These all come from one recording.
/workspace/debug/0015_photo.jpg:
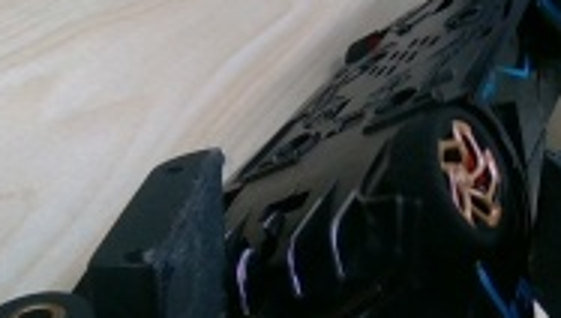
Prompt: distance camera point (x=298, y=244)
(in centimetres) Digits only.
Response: 8.9

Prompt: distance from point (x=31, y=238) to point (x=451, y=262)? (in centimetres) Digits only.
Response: 9.9

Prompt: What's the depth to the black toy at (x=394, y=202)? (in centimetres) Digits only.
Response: 8.1

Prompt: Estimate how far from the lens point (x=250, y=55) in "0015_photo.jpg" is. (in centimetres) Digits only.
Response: 20.1

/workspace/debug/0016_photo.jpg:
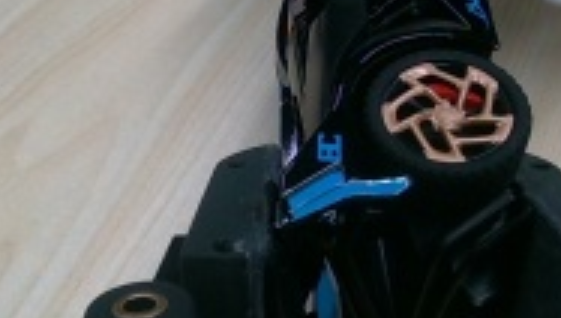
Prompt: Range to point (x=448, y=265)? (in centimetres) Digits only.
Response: 7.8

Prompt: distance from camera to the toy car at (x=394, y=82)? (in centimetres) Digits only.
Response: 8.1

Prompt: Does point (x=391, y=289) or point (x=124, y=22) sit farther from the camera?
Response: point (x=124, y=22)

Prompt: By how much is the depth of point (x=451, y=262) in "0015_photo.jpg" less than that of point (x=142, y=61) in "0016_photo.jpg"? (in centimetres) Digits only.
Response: 11.2

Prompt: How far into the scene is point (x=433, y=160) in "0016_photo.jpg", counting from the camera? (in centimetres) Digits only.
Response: 7.6

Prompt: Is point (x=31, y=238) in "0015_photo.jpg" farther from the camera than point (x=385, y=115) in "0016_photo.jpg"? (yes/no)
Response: Yes

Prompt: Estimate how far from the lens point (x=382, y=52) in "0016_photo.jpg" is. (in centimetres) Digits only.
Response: 8.6

